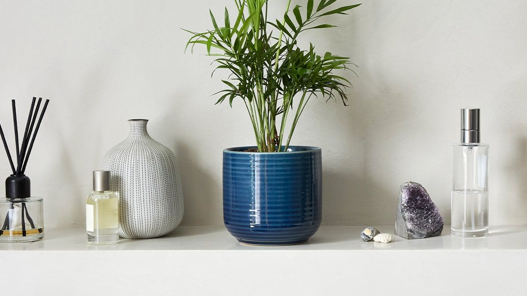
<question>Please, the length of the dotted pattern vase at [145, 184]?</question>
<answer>Roughly 16.3 cm at its longest.</answer>
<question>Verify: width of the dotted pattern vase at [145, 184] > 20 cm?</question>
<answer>no</answer>
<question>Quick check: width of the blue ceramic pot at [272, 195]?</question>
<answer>13.4 cm wide.</answer>
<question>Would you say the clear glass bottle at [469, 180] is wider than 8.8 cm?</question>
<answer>no</answer>
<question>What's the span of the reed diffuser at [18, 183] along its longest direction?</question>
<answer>I'd say 20.1 cm.</answer>
